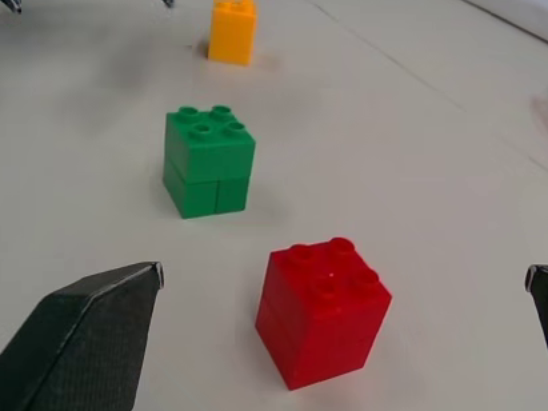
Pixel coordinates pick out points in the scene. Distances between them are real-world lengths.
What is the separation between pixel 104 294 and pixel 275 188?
0.648ft

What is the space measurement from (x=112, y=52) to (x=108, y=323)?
330 millimetres

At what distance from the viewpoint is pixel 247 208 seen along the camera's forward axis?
254 millimetres

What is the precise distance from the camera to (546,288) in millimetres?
89

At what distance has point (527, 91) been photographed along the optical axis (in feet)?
1.539

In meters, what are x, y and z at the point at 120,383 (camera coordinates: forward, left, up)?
(0.082, 0.023, -0.027)

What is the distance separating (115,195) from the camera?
24.6 centimetres

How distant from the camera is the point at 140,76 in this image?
13.77 inches

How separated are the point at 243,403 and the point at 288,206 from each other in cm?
11.4

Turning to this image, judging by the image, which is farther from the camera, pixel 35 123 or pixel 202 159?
pixel 35 123

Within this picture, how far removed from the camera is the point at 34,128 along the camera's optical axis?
279 mm

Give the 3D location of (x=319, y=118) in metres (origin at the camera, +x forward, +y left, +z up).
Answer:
(0.347, -0.030, 0.056)

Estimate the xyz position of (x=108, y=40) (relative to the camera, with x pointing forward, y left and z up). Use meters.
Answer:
(0.388, 0.115, 0.115)

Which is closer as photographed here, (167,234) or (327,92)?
(167,234)

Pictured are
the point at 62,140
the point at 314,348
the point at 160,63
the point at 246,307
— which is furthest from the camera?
the point at 160,63

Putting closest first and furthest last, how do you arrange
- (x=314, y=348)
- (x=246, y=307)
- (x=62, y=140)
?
1. (x=314, y=348)
2. (x=246, y=307)
3. (x=62, y=140)

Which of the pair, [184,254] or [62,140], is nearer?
[184,254]

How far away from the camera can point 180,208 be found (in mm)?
241

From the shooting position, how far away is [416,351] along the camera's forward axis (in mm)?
196

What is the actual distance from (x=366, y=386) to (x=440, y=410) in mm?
27

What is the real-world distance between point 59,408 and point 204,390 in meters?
0.113

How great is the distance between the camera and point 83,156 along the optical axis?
0.267 m

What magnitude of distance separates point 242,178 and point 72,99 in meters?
0.130
